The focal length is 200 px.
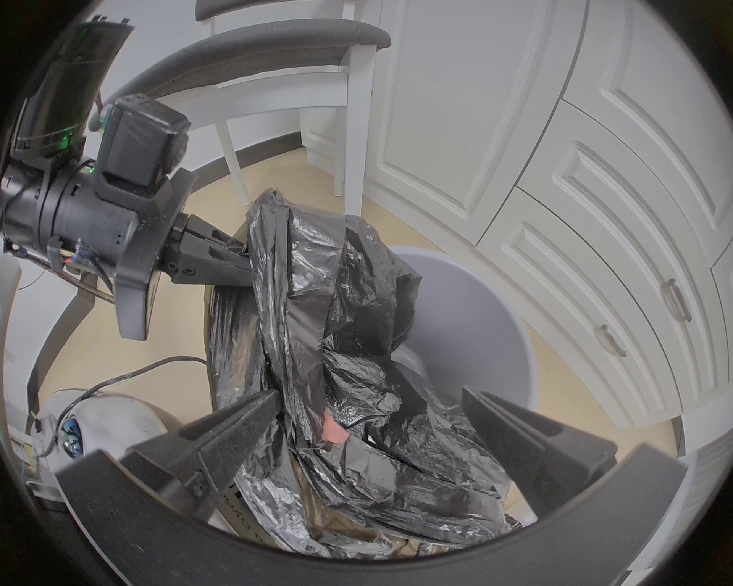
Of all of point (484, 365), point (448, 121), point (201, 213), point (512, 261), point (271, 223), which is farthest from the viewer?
point (201, 213)

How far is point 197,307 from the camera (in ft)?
1.25

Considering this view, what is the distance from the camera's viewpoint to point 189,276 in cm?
9.3

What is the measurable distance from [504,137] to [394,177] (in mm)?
303

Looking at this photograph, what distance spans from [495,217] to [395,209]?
0.998ft

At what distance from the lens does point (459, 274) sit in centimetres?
19.8

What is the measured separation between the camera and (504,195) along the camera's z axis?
1.043 feet

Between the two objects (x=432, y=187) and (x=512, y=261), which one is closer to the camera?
(x=512, y=261)

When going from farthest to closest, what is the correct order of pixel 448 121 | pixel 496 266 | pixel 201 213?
pixel 201 213, pixel 496 266, pixel 448 121

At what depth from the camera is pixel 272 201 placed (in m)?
0.10

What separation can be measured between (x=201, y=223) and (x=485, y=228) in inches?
19.19

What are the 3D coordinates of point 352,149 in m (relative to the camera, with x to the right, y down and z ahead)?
(-0.017, -0.177, 0.210)

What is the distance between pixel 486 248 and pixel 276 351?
1.593 feet

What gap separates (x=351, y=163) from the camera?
22.5cm

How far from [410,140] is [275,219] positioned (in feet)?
1.52

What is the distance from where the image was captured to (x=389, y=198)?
0.57 m

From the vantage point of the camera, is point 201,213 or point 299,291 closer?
point 299,291

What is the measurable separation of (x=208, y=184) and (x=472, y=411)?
43.50 inches

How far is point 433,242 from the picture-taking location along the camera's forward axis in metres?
0.55

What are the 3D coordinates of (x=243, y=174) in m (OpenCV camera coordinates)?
(-0.559, -0.539, 0.723)

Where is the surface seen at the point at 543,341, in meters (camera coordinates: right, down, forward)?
(0.471, 0.128, 0.412)

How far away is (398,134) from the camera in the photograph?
15.91 inches

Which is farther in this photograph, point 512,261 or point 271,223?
point 512,261
